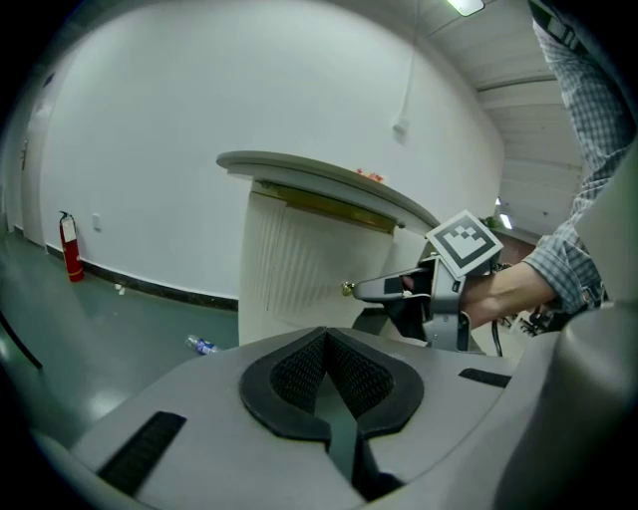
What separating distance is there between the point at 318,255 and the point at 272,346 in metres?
0.187

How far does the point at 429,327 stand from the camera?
133 millimetres

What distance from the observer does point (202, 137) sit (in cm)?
45.9

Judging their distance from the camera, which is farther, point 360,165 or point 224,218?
point 360,165

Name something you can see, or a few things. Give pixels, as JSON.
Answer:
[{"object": "water bottle", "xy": [202, 346]}, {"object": "fire extinguisher", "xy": [70, 244]}]

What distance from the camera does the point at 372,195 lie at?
0.158 m

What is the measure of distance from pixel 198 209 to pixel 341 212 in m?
0.714

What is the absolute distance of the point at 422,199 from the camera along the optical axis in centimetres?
86.8

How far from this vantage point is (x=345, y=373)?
0.075m

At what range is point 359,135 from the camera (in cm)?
63.4

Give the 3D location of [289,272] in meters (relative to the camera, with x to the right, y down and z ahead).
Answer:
(-0.059, 0.034, 0.268)

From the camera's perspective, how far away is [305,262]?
0.258 meters

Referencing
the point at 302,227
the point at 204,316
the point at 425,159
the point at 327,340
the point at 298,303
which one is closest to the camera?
the point at 327,340

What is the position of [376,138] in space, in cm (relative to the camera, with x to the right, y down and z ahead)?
(28.7, -61.1, 65.7)

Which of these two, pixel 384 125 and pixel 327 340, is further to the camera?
pixel 384 125

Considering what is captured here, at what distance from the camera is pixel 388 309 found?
19.4 centimetres

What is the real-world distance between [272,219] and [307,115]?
652 millimetres

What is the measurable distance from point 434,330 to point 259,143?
0.805m
